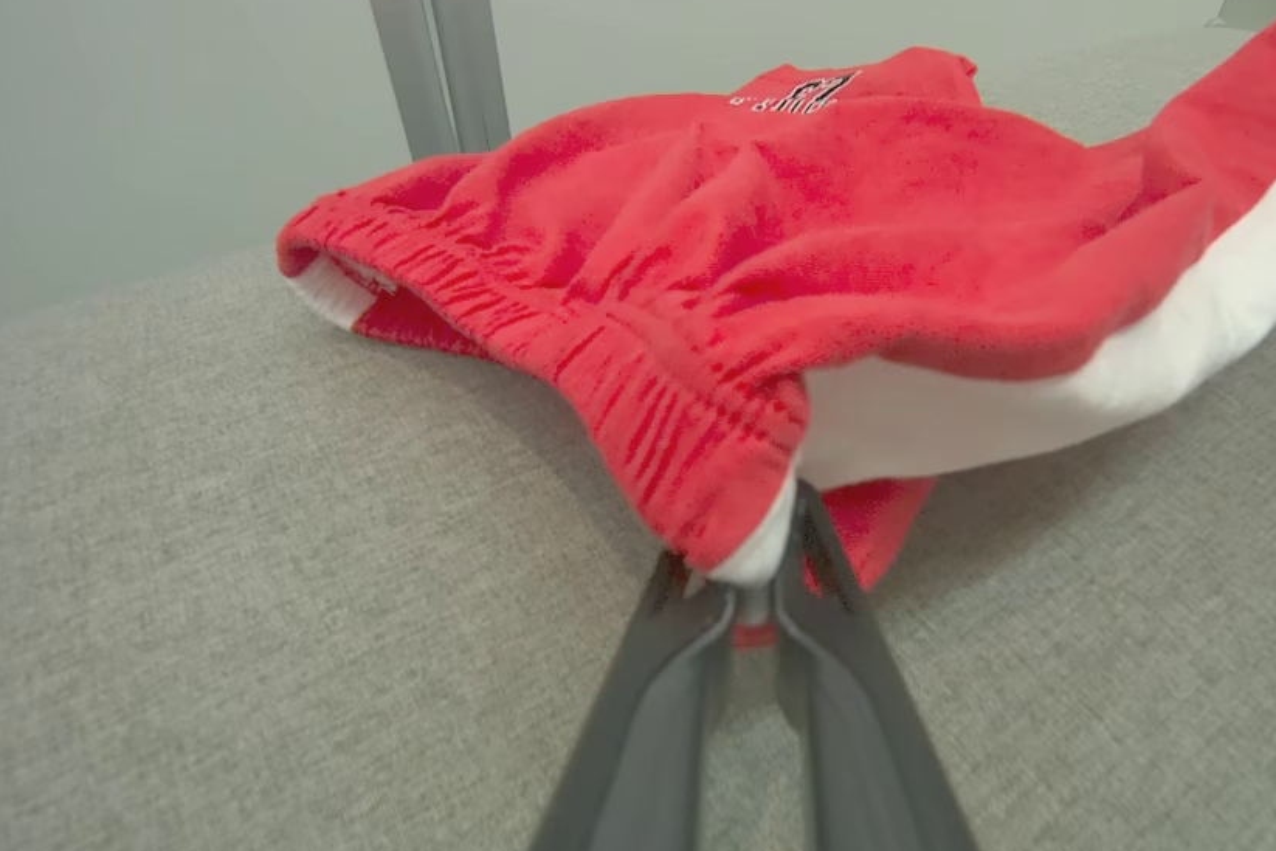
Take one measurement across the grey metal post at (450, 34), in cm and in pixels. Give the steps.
Physical size: about 7.5 cm
Endpoints: (381, 46), (493, 28)
Size in the image = sqrt((493 - 381)^2 + (46 - 28)^2) = 113 px
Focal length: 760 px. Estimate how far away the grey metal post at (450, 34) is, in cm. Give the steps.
Distance = focal length * physical size / size in the image = 760 * 7.5 / 113 = 50.4 cm
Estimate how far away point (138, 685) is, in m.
0.132
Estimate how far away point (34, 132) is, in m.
0.413
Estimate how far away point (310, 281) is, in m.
0.198
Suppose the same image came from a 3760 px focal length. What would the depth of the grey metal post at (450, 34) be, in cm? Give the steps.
Distance = focal length * physical size / size in the image = 3760 * 7.5 / 113 = 249.6 cm
